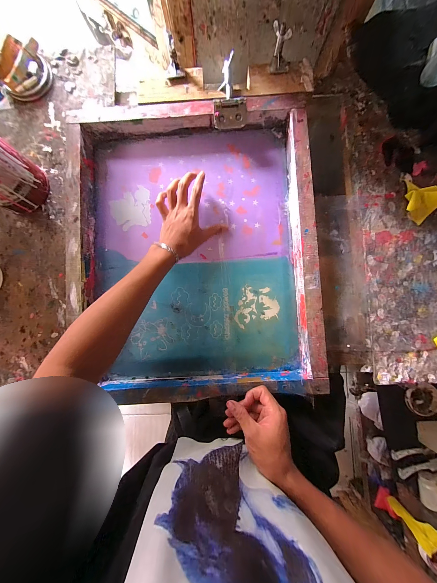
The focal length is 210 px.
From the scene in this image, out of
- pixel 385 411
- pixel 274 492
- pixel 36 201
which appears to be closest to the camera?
pixel 274 492

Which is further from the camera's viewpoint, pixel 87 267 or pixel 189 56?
pixel 189 56

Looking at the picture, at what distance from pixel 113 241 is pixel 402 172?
598 millimetres

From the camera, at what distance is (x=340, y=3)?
396 mm

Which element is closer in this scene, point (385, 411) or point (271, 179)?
point (271, 179)

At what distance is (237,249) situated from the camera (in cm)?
41.7

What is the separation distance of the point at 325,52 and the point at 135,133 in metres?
0.471

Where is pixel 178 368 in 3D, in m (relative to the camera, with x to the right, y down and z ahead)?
(-0.080, 0.155, 0.413)

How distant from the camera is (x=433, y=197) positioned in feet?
1.296

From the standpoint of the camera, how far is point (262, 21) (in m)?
0.416

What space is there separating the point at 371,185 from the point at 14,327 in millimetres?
772

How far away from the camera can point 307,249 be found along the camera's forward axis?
372 mm

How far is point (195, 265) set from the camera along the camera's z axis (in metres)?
0.412

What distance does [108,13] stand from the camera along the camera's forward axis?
21.86 inches

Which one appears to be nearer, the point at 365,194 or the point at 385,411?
the point at 365,194

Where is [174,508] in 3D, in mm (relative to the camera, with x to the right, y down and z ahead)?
(-44, 212, 201)

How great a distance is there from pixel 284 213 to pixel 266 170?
97mm

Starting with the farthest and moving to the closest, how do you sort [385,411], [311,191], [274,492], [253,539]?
[385,411]
[311,191]
[274,492]
[253,539]

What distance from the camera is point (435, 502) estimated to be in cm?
57.3

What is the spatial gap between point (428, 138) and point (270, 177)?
1.052 ft

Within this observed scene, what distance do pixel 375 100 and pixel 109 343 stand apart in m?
0.676

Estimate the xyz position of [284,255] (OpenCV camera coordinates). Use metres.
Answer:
(0.131, -0.072, 0.412)

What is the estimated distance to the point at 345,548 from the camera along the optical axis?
253 mm
